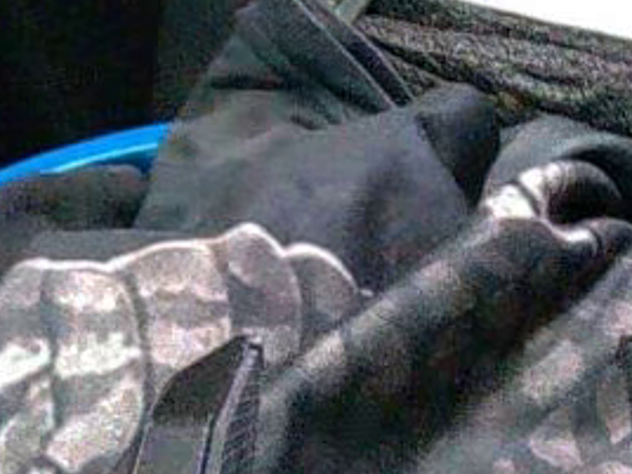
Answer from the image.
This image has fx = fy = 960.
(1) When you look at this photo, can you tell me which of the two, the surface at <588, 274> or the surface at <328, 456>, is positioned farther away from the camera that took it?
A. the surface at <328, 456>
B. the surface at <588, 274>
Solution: B. the surface at <588, 274>
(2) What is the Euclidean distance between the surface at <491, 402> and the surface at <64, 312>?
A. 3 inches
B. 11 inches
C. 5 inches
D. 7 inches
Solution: A. 3 inches
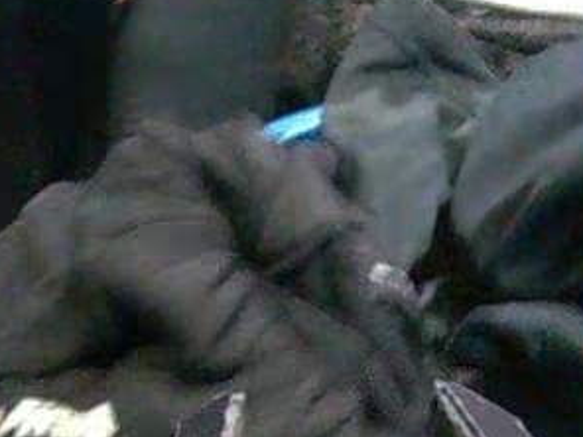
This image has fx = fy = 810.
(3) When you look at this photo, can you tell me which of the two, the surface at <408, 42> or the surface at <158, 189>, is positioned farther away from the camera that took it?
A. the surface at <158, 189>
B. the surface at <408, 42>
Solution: B. the surface at <408, 42>
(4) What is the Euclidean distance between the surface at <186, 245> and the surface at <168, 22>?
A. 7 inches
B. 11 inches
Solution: B. 11 inches
